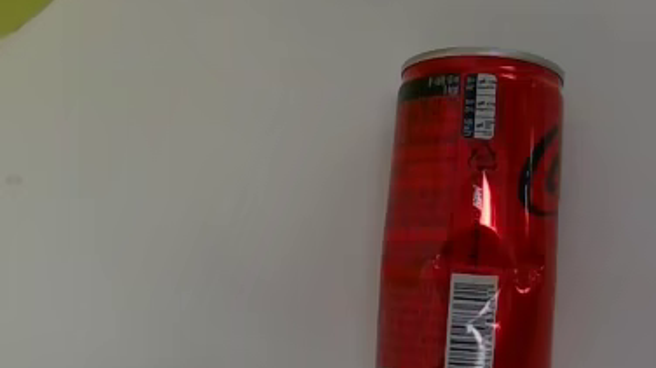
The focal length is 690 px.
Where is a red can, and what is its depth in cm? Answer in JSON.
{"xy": [466, 300], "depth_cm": 18.9}
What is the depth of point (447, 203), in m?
0.194
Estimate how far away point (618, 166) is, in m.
0.233
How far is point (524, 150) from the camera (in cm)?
19.5
